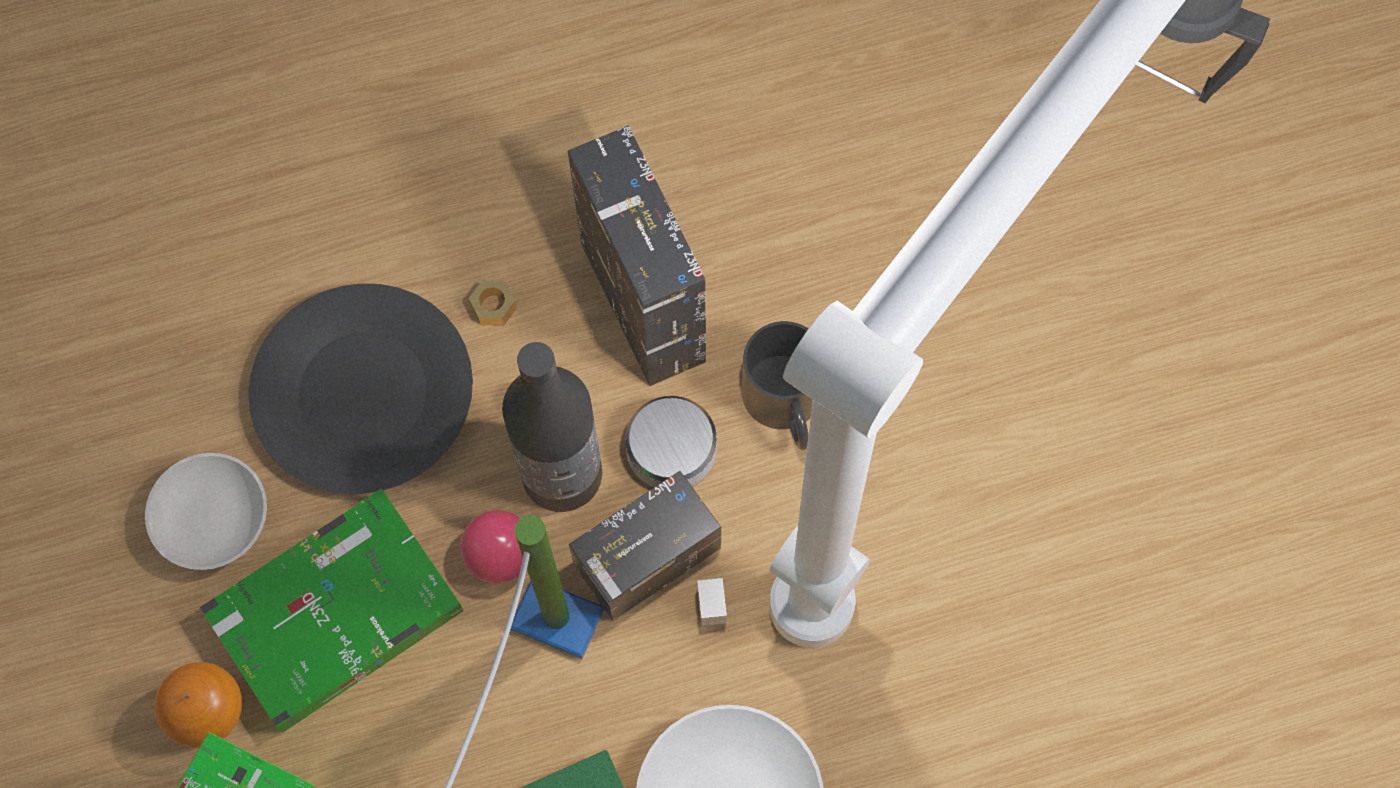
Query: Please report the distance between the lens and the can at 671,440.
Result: 1.84 m.
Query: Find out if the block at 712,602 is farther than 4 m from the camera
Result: No.
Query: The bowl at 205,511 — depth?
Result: 1.85 m.
